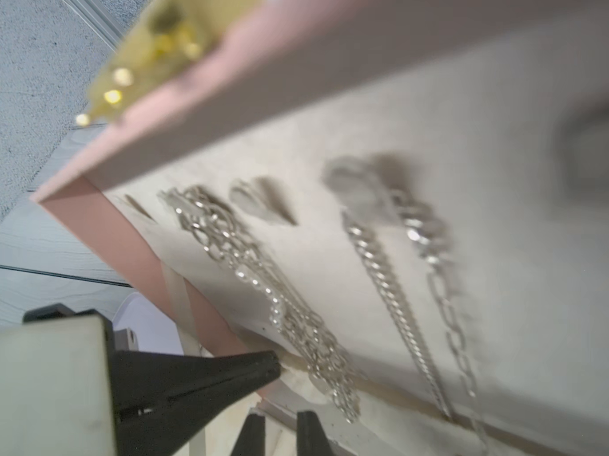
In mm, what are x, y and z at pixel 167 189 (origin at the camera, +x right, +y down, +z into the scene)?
(-37, -9, 77)

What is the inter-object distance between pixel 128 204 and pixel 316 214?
0.078 metres

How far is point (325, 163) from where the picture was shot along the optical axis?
49 millimetres

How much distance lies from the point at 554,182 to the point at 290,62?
0.115 ft

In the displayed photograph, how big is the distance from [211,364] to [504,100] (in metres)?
0.124

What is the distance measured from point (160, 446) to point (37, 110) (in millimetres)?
610

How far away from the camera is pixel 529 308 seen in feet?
0.178

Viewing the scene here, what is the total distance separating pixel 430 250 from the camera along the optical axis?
0.056 meters

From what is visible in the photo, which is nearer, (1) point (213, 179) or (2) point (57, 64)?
(1) point (213, 179)

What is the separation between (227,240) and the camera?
8.0 centimetres

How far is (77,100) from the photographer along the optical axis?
0.520 metres

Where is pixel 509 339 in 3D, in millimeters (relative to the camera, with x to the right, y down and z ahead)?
(41, 21, 64)

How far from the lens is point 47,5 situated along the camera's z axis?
0.486m

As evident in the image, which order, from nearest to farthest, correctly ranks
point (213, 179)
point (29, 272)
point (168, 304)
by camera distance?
point (213, 179) → point (168, 304) → point (29, 272)

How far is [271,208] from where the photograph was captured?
0.223ft

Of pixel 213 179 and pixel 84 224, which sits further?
pixel 84 224

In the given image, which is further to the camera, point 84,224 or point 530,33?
point 84,224

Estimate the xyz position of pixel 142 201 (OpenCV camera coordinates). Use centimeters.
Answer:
(-5.3, -0.8, 9.4)

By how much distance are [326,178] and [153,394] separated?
0.340ft

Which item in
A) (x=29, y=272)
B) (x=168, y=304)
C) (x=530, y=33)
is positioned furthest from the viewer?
(x=29, y=272)

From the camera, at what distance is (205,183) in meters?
0.067

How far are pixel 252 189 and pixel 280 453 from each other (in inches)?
7.51

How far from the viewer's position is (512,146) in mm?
38
